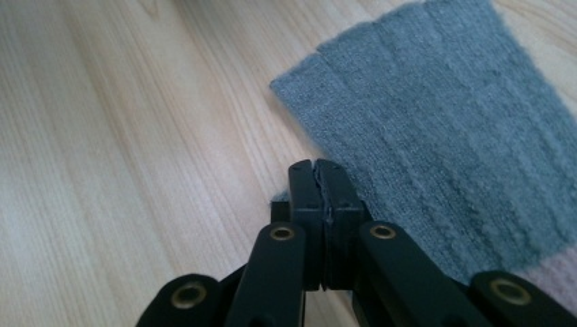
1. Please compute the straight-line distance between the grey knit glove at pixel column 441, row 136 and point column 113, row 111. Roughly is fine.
142 mm
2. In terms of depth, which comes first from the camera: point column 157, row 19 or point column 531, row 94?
Point column 531, row 94
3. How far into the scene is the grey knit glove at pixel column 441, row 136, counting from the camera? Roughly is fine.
113 mm
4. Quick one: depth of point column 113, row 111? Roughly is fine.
136 mm
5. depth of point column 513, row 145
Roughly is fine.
110 mm
